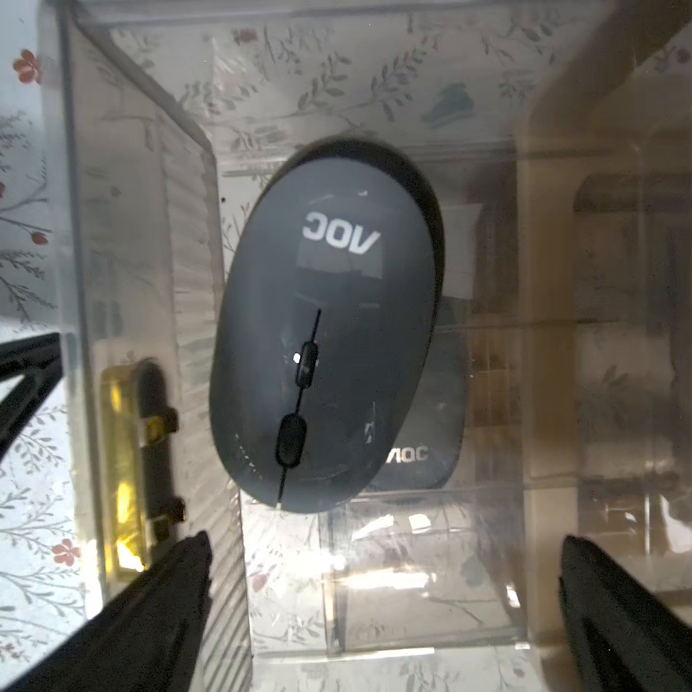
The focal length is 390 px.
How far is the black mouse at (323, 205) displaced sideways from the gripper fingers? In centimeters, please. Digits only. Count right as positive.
-2
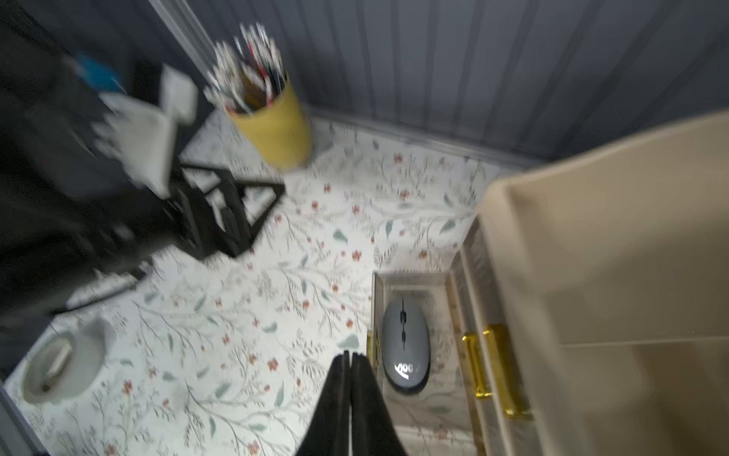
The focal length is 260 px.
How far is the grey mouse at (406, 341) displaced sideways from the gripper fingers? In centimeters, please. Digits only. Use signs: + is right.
7
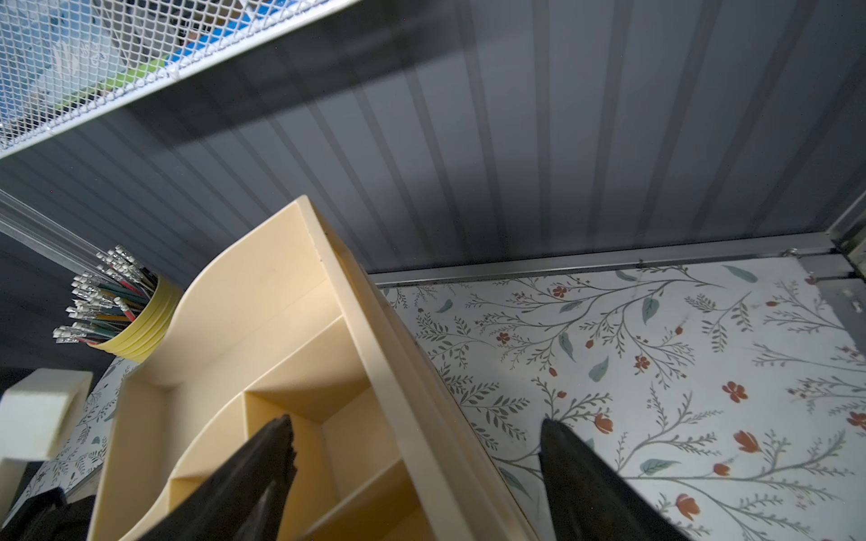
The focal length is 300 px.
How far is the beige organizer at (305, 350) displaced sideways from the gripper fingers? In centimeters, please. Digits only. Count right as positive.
-6
